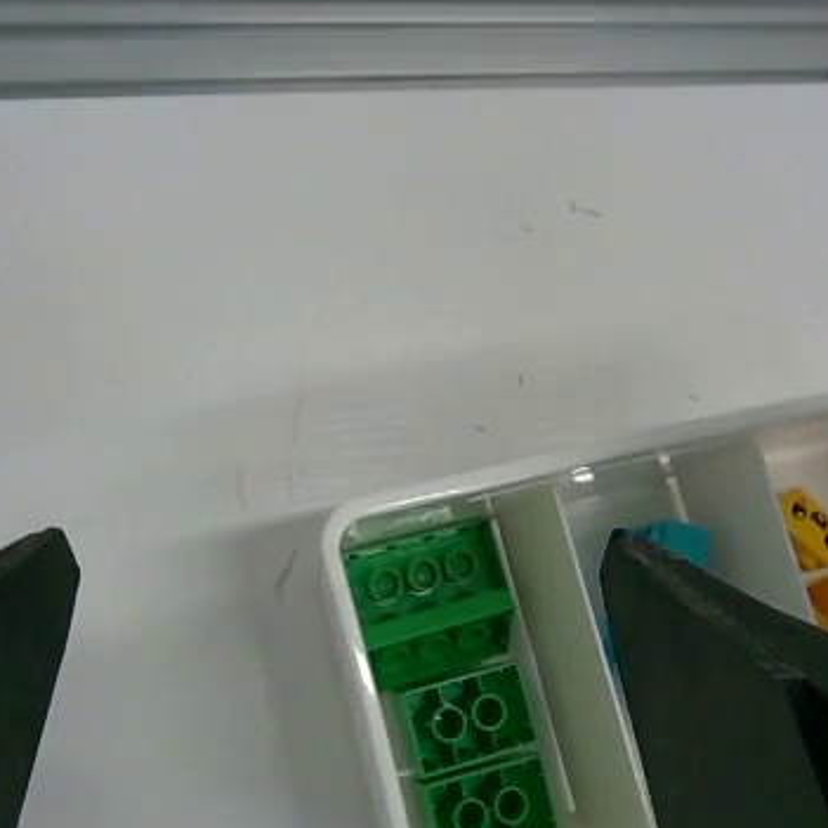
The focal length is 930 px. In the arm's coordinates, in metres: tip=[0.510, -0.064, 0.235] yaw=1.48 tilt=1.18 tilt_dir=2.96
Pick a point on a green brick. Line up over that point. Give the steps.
Green brick: at (432, 600)
Spot straight below the gripper: (231, 649)
Offset right in the picture ≈ 0.077 m
Offset up in the picture ≈ 0.018 m
Picture right, in the arm's axes = (cos(yaw), sin(yaw)) = (cos(1.48), sin(1.48)) = (0.091, 0.996)
Picture up, in the arm's axes = (-sin(yaw), cos(yaw)) = (-0.996, 0.091)
Move = offset right · picture right + offset up · picture up = 0.077 · (0.091, 0.996) + 0.018 · (-0.996, 0.091) = (-0.011, 0.078) m
New position = tip + move = (0.510, -0.064) + (-0.011, 0.078) = (0.499, 0.014) m
Distance to move = √((-0.011)² + 0.078²) = 0.079 m
Lined up before moving (within 0.02 m)? 0.079 ≥ 0.02, so no
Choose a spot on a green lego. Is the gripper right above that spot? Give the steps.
Green lego: at (487, 815)
Spot straight below the gripper: (231, 649)
Offset right in the picture ≈ 0.094 m
Offset up in the picture ≈ -0.061 m
Picture right, in the arm's axes = (cos(yaw), sin(yaw)) = (cos(1.48), sin(1.48)) = (0.091, 0.996)
Picture up, in the arm's axes = (-sin(yaw), cos(yaw)) = (-0.996, 0.091)
Move = offset right · picture right + offset up · picture up = 0.094 · (0.091, 0.996) + (-0.061) · (-0.996, 0.091) = (0.069, 0.088) m
New position = tip + move = (0.510, -0.064) + (0.069, 0.088) = (0.579, 0.024) m
Distance to move = √(0.069² + 0.088²) = 0.112 m
Lined up (within 0.02 m)? 0.112 ≥ 0.02, so no
